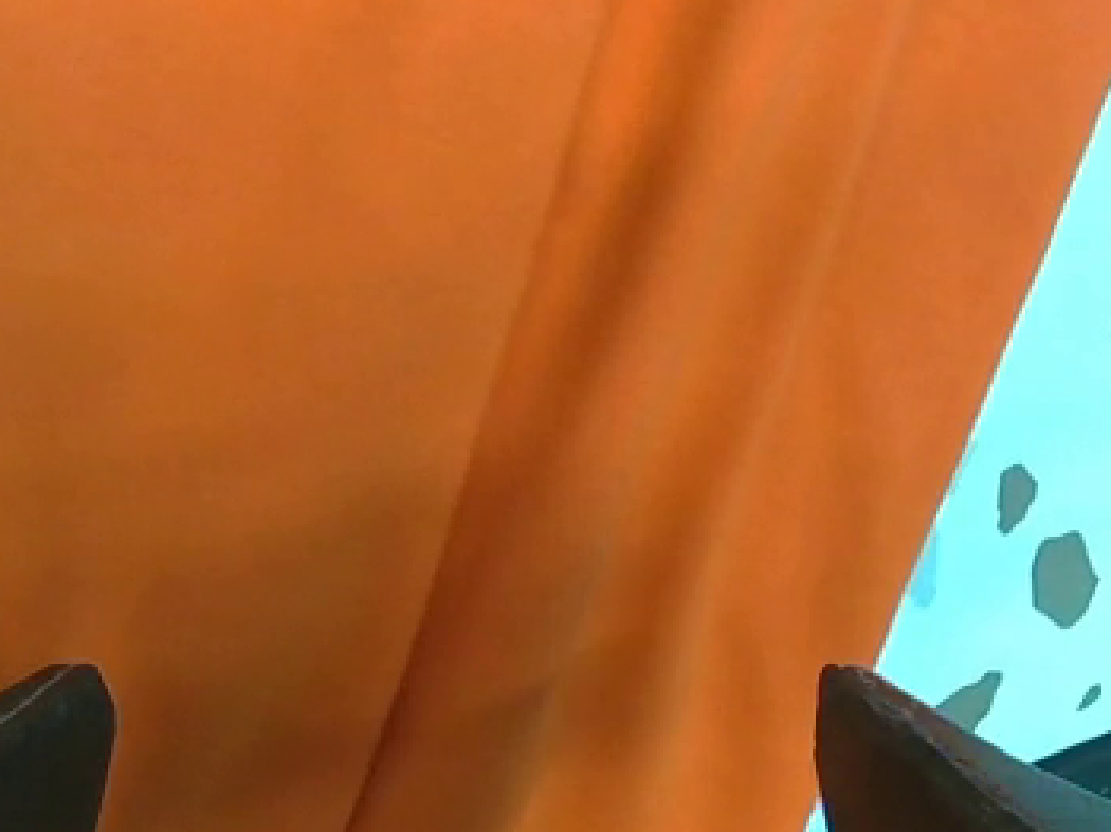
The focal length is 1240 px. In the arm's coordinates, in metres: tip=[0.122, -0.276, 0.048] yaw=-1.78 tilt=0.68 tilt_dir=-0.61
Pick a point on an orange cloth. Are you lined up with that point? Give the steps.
Orange cloth: at (360, 233)
Where the gripper would land, going straight down: (402, 617)
Offset right in the picture ~ -0.006 m
Offset up in the picture ~ 0.053 m
Picture right, in the arm's axes = (cos(yaw), sin(yaw)) = (cos(-1.78), sin(-1.78)) = (-0.208, -0.978)
Picture up, in the arm's axes = (-sin(yaw), cos(yaw)) = (0.978, -0.208)
Move = offset right * picture right + offset up * picture up = -0.006 * (-0.208, -0.978) + 0.053 * (0.978, -0.208) = (0.053, -0.005) m
Goal = tip + move = (0.122, -0.276) + (0.053, -0.005) = (0.175, -0.281) m
Distance to move = sqrt(0.053**2 + (-0.005)**2) = 0.053 m
Lined up (within 0.02 m)? 0.053 >= 0.02, so no
